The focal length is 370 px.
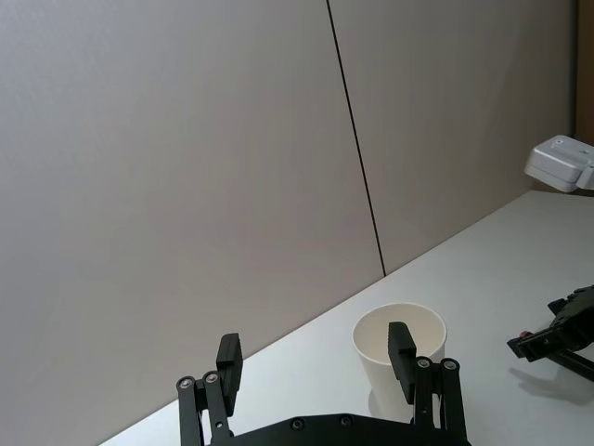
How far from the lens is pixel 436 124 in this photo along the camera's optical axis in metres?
0.606

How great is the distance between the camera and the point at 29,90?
0.345 meters

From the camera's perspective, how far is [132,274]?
16.62 inches

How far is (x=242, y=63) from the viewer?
43.7 centimetres

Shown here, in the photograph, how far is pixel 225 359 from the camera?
0.164 meters

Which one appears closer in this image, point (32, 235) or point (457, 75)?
point (32, 235)

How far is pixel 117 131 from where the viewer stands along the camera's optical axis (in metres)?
0.387

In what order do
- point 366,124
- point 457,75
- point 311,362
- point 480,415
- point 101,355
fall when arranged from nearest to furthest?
1. point 480,415
2. point 101,355
3. point 311,362
4. point 366,124
5. point 457,75

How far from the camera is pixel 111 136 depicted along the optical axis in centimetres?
38.6

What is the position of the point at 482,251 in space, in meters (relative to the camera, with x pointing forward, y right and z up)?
(0.619, 0.312, -0.058)

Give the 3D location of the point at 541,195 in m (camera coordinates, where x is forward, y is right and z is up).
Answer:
(0.754, 0.506, 0.045)

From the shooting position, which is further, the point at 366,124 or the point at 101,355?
the point at 366,124

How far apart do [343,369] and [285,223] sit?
20.3 centimetres

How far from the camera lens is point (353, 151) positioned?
1.766ft

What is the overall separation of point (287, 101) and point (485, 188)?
44.9 cm

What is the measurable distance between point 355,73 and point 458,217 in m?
0.342

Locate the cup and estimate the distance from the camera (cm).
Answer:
(379, 370), 29.9 cm

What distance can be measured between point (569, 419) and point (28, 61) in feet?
2.009
